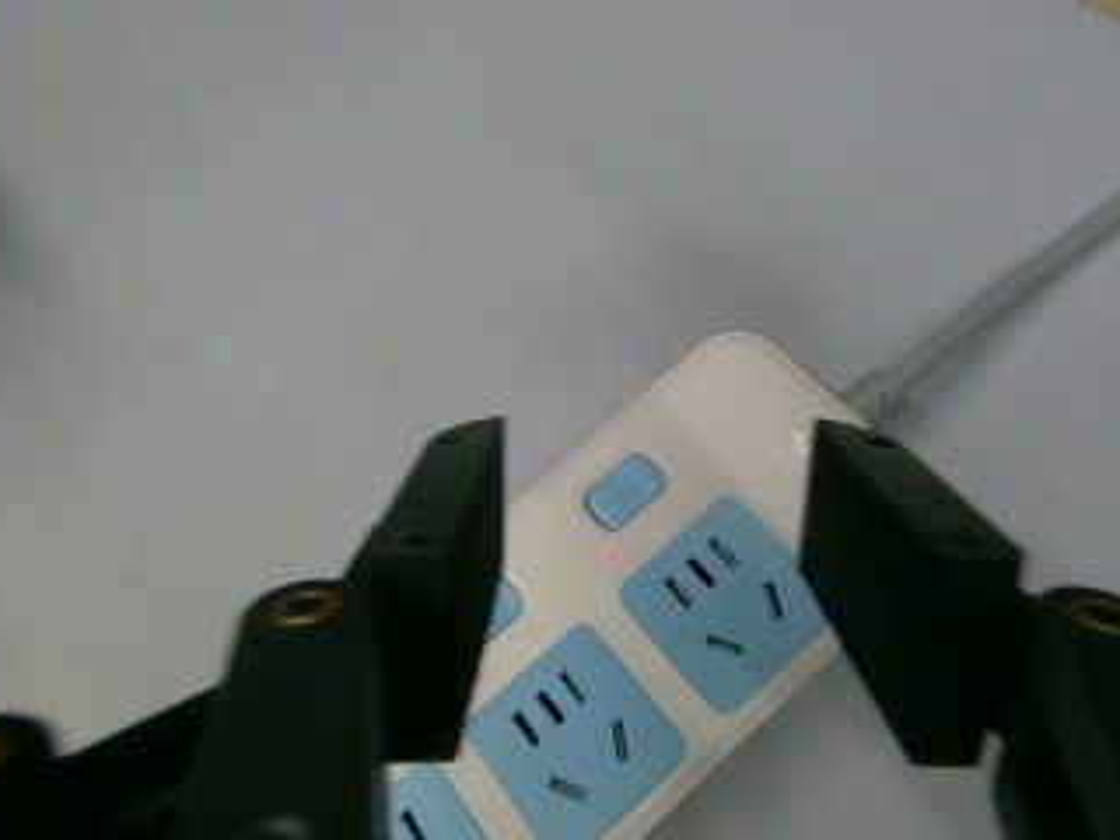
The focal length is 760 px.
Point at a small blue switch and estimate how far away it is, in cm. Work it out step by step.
Position in the image: (635, 481)
Endpoints: (595, 518), (653, 467)
Apparent size = √((653 − 595)² + (518 − 467)²) = 77 px
Physical size ≈ 1.7 cm
Depth = focal length × physical size / apparent size = 760 × 1.7 / 77 = 16.8 cm
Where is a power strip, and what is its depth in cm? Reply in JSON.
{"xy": [659, 638], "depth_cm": 15.9}
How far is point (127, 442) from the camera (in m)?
0.238
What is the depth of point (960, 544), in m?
0.074
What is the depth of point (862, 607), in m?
0.088
